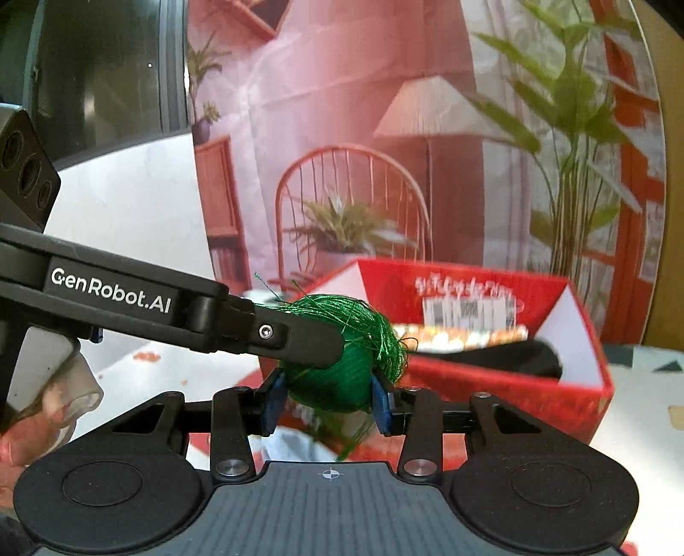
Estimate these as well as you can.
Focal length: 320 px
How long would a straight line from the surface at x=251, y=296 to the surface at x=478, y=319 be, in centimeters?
I get 51.2 cm.
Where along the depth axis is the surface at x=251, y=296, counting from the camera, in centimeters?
I'd say 73.3 cm.
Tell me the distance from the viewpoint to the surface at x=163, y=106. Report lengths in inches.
Its depth is about 41.1 in.
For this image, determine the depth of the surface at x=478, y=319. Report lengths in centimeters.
About 39.1 cm from the camera.
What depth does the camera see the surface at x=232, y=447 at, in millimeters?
63 mm.
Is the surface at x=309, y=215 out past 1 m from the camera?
no
